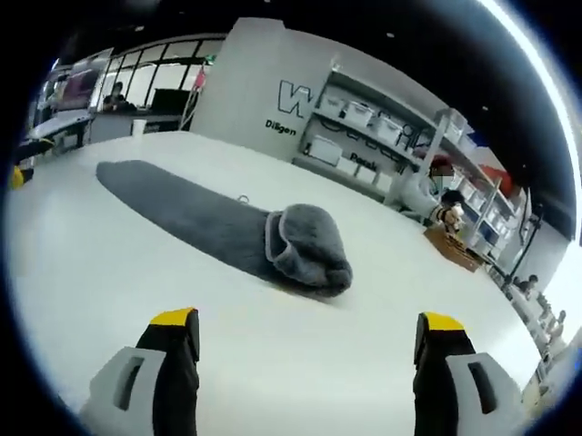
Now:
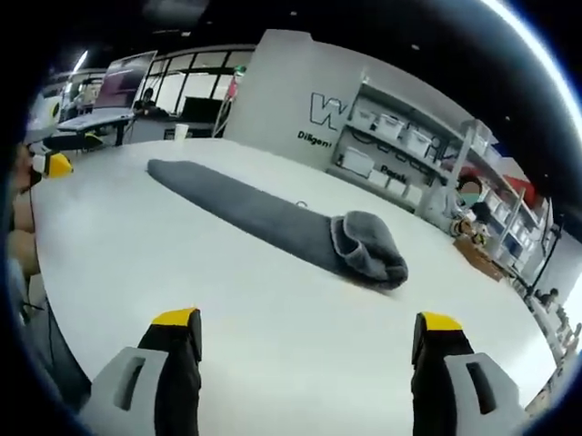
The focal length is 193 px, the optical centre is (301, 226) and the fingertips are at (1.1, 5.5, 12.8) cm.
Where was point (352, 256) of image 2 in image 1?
[279, 260]
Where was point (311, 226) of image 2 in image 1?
[246, 224]
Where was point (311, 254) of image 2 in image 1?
[237, 258]
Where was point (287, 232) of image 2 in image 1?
[216, 233]
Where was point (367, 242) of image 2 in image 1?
[304, 241]
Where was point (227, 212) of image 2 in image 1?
[159, 213]
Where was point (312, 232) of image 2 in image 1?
[245, 232]
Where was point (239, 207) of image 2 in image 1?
[173, 207]
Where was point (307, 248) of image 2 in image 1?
[234, 251]
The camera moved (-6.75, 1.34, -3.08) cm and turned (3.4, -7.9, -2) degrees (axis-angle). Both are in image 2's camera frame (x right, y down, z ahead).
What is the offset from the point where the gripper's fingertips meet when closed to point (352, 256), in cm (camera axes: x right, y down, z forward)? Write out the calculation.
Same point in image 1: (279, 260)
Lens distortion: small
Corrected for the turn = (279, 260) rotated by (-3.4, 7.9, 2) degrees = (304, 271)
Parallax in x = 304 − 352 = -48 px
Pixels from centre = 304 − 301 = 3 px
Depth = (focal length × move right − pixels from centre × move ahead) / parallax = (193 × (-6.75) − 3 × (-3.08)) / (-48) = (-1302.75 − (-9.24)) / (-48) = -1293.51 / (-48) = 26.9 cm
Right of the camera ≈ 7.5 cm
Down from the camera ≈ 4.3 cm
Offset = (right, down, depth) − fingertips = (7.5, 4.3, 26.9) − (1.1, 5.5, 12.8) = (6.4, -1.2, 14.1) cm
Between the fingers? no
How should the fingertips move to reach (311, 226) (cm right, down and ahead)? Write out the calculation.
Same point in image 1: (246, 224)
Lens distortion: small
Corrected for the turn = (246, 224) rotated by (-3.4, 7.9, 2) degrees = (274, 234)
Parallax in x = 274 − 311 = -37 px
Pixels from centre = 274 − 301 = -27 px
Depth = (focal length × move right − pixels from centre × move ahead) / parallax = (193 × (-6.75) − (-27) × (-3.08)) / (-37) = (-1302.75 − 83.16) / (-37) = -1385.91 / (-37) = 37.5 cm
Right of the camera = (x − centre x) × depth / focal length = (311 − 301) × 37.5 / 193 = 1.9 cm
Down from the camera = (y − centre y) × depth / focal length = (226 − 226) × 37.5 / 193 = 0.0 cm
Offset = (right, down, depth) − fingertips = (1.9, 0.0, 37.5) − (1.1, 5.5, 12.8) = (0.8, -5.5, 24.7) cm
Between the fingers? no
